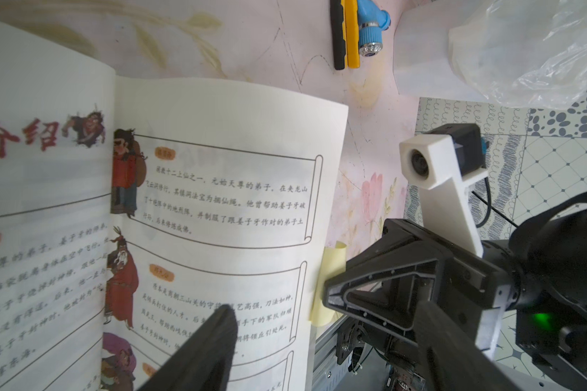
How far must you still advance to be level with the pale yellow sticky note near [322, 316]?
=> 47 mm.
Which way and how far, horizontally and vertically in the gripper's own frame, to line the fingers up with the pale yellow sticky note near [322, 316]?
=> 4 mm to the left / 65 mm down.
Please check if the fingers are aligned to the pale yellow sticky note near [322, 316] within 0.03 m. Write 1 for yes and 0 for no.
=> 0
